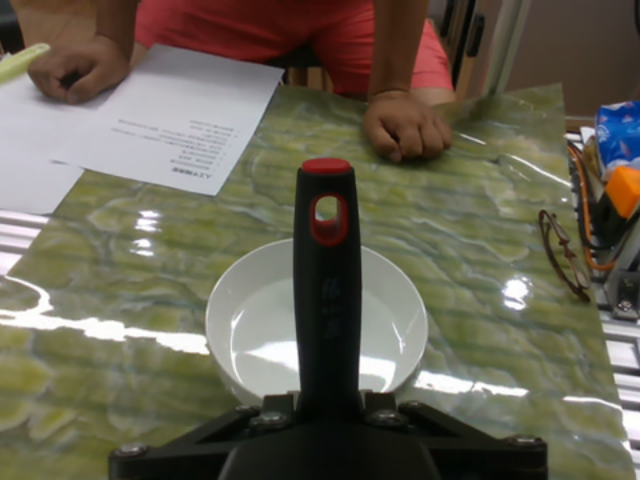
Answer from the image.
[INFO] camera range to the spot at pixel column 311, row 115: 86.2 cm
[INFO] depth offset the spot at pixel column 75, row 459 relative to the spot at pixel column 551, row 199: -27.3 cm
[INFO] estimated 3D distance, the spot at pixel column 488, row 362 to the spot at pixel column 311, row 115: 44.7 cm
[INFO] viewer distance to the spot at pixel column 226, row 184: 74.1 cm
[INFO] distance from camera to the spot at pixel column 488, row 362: 57.5 cm
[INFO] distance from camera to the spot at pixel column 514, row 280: 65.3 cm
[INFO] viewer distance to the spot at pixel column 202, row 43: 102.0 cm
